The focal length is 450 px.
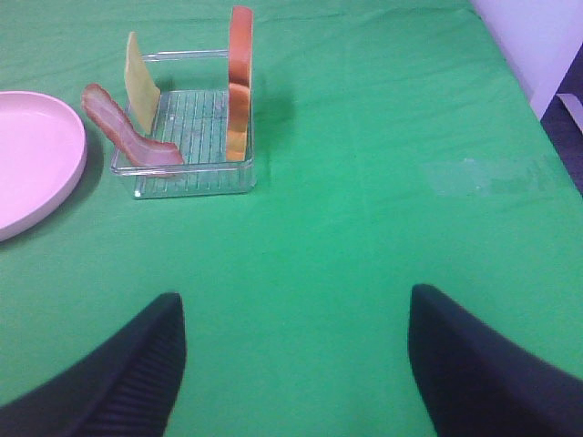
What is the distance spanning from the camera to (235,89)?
1.356ft

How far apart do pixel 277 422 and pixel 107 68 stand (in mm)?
479

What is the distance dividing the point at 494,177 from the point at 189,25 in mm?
458

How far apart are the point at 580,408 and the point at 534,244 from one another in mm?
394

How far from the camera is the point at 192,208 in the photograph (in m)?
0.447

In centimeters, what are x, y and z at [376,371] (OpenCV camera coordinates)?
(6.4, 12.8, 34.6)

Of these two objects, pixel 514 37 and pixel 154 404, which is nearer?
pixel 154 404

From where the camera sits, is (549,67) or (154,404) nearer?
(154,404)

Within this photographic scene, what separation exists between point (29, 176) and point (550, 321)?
0.499 metres

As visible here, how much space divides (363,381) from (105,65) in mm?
500

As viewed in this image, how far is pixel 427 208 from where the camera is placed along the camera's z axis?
0.444m

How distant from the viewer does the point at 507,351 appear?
85 mm

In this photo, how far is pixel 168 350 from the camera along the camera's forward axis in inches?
4.09

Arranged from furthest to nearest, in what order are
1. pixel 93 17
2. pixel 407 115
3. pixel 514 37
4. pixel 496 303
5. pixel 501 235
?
pixel 93 17, pixel 514 37, pixel 407 115, pixel 501 235, pixel 496 303

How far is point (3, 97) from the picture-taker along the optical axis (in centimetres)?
51.6

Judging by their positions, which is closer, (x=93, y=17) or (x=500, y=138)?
(x=500, y=138)

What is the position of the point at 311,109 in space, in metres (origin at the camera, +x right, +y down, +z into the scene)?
(0.023, -0.110, 0.540)

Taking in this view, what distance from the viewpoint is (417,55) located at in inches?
23.84

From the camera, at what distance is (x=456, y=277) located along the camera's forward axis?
39.7 centimetres

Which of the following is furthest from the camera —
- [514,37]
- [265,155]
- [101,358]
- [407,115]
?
[514,37]

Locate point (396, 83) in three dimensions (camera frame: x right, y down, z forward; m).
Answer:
(0.131, -0.148, 0.570)

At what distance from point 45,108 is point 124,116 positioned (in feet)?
0.424

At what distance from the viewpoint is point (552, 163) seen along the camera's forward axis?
48.1 cm
